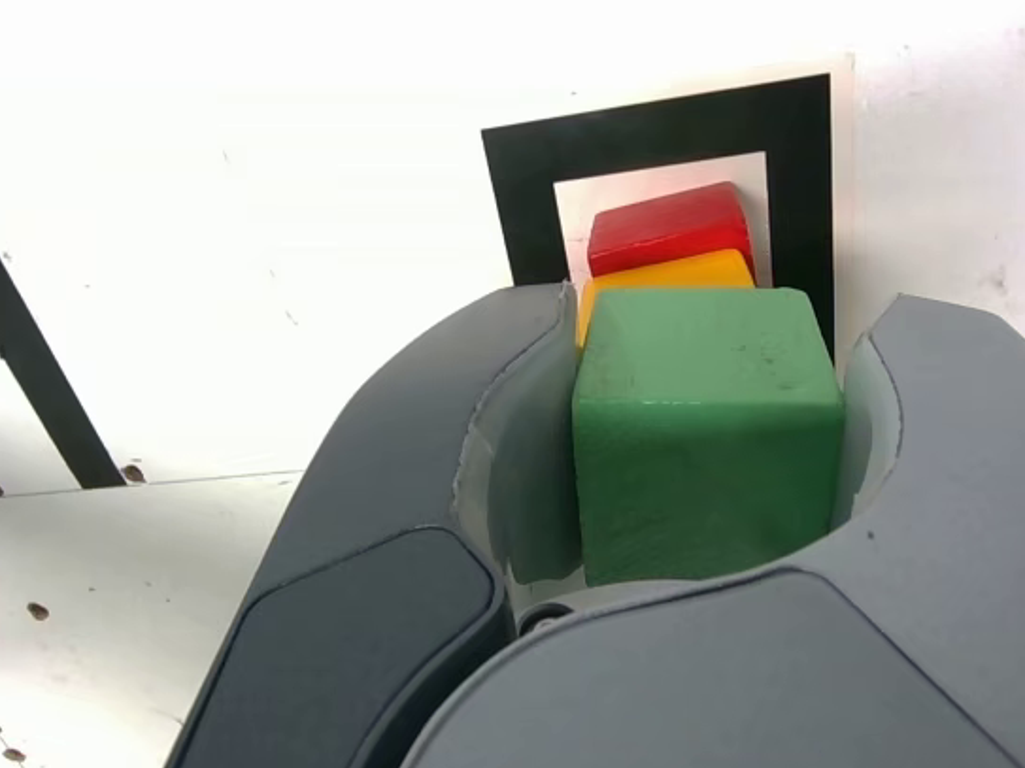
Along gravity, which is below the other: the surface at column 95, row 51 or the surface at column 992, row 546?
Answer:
The surface at column 95, row 51.
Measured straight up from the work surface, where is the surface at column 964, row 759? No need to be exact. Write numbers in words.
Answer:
One hundred eighty-two millimetres.
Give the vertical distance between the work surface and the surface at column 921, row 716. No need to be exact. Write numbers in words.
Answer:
One hundred eighty millimetres.
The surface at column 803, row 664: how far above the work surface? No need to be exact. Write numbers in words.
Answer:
One hundred seventy-six millimetres.
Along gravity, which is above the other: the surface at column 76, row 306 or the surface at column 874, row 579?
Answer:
The surface at column 874, row 579.
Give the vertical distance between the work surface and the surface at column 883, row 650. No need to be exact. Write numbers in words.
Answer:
One hundred seventy-four millimetres.
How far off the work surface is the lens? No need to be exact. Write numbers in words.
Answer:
Two hundred fifteen millimetres.
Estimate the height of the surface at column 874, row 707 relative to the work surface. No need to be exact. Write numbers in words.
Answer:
One hundred seventy-nine millimetres.
